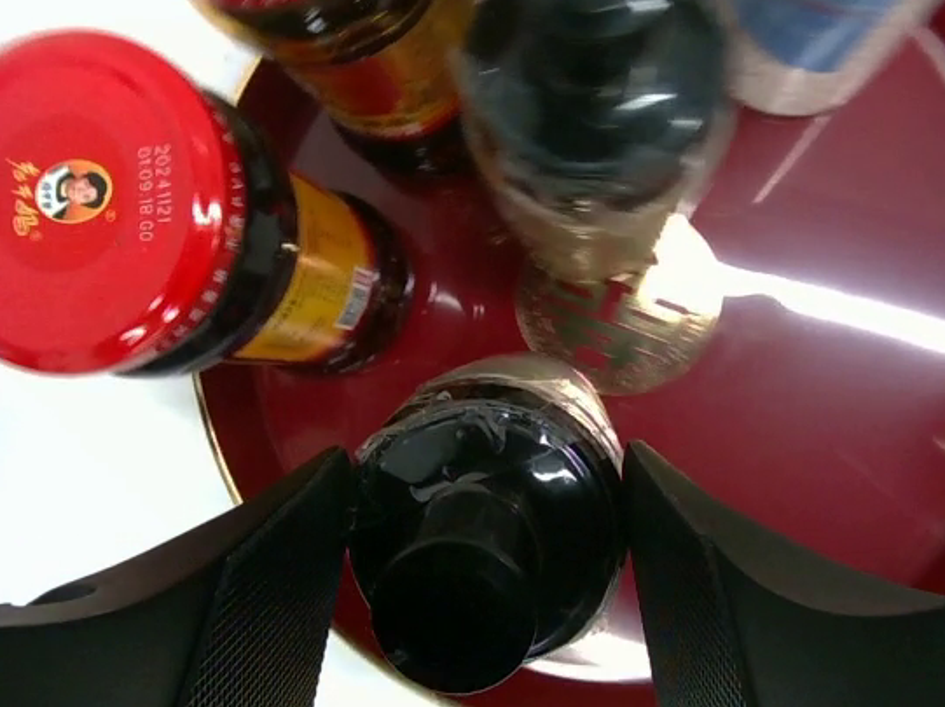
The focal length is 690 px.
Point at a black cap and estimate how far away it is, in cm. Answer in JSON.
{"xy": [481, 549], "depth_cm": 10.2}
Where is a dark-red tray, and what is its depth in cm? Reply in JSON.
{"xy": [858, 400], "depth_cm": 23.6}
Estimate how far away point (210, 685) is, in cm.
8.0
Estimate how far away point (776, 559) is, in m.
0.083
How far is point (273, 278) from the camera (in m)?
0.151
